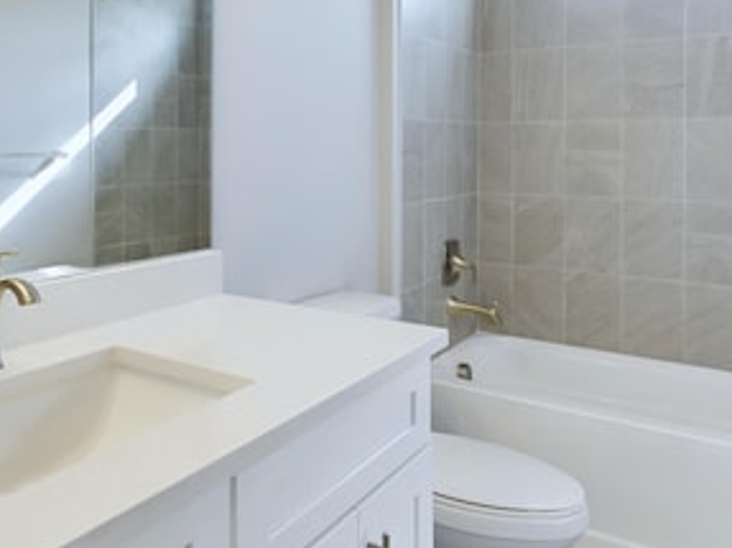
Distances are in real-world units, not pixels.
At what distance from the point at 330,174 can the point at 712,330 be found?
59.9 inches

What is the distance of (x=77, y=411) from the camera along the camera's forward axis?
98 cm

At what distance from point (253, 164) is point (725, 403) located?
1882 millimetres

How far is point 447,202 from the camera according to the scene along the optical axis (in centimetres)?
269

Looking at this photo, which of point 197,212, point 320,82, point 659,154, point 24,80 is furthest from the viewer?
point 659,154

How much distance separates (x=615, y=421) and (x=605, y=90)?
123 cm

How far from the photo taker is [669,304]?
275 centimetres

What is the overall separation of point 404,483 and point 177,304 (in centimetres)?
53

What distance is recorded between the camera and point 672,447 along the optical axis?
214cm

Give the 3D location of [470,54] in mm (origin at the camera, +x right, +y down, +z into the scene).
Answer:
(400, -902, 2813)

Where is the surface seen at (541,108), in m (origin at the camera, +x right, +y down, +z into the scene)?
(0.66, -0.67, 2.83)

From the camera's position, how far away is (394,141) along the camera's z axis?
2.25 m

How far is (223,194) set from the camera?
1.54 metres

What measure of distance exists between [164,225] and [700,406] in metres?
2.06

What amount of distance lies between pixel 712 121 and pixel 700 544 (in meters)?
1.36

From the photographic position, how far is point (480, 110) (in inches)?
115

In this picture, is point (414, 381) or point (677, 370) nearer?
point (414, 381)

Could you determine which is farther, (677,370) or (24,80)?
(677,370)

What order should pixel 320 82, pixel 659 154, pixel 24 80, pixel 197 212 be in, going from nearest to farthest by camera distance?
1. pixel 24 80
2. pixel 197 212
3. pixel 320 82
4. pixel 659 154

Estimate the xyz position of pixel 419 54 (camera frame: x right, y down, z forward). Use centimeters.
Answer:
(17, -77, 238)

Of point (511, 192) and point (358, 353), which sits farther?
point (511, 192)

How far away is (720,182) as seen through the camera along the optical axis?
2626 millimetres

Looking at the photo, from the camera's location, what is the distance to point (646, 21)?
262cm
